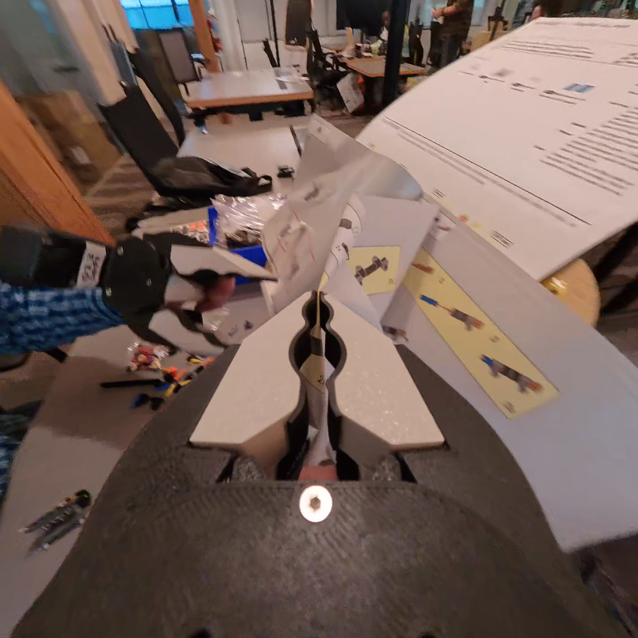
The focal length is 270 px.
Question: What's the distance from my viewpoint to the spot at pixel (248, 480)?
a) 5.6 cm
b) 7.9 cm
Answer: a) 5.6 cm

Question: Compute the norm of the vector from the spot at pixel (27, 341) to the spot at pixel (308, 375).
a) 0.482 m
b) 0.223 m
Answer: a) 0.482 m

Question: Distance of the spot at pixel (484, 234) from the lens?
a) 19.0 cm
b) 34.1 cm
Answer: a) 19.0 cm

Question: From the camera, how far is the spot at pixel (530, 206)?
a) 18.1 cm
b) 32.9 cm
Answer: a) 18.1 cm

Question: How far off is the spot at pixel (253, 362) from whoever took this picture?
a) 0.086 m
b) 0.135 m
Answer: a) 0.086 m

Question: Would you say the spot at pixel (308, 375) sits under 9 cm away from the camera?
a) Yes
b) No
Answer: b) No

